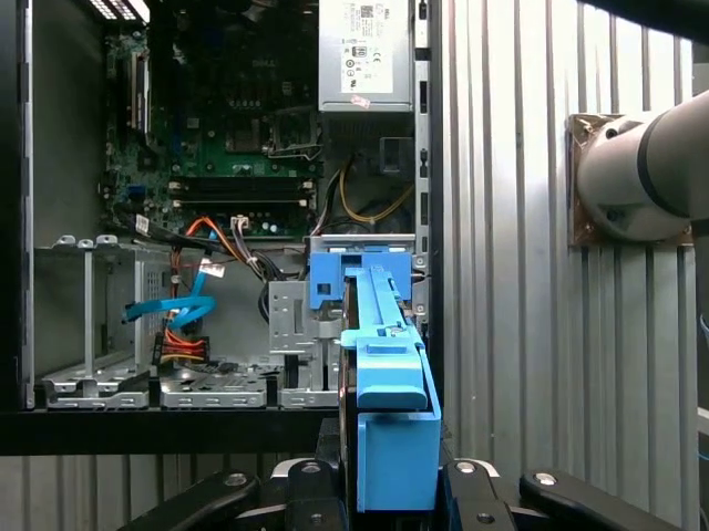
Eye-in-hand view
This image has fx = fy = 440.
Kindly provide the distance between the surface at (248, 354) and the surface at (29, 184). 27.9 cm
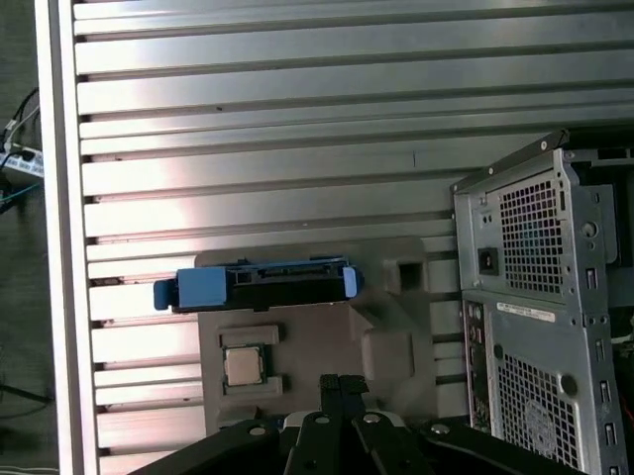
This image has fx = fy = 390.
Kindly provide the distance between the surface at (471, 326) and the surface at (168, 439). 30.2 cm
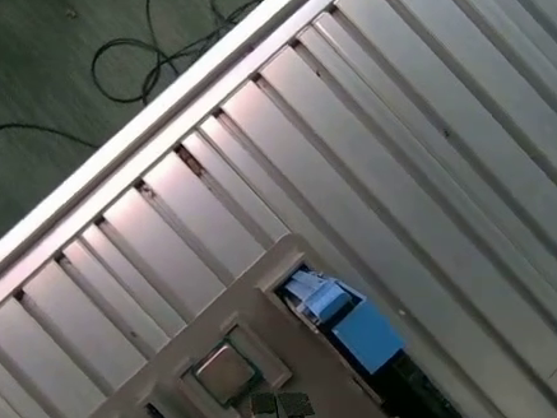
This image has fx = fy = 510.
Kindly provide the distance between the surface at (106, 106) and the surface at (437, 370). 104.4 cm
